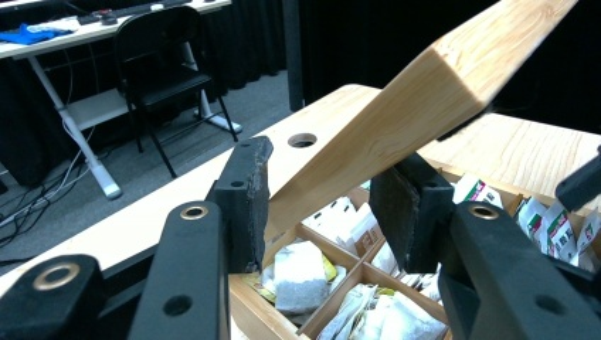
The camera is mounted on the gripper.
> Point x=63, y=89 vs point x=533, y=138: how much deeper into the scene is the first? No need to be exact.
1.3 m
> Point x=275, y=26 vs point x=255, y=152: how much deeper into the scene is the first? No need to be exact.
2.5 m
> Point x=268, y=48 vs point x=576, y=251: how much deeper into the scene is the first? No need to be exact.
2.4 m
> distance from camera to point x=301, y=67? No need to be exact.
1.4 m
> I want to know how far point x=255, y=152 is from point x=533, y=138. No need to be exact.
0.5 m
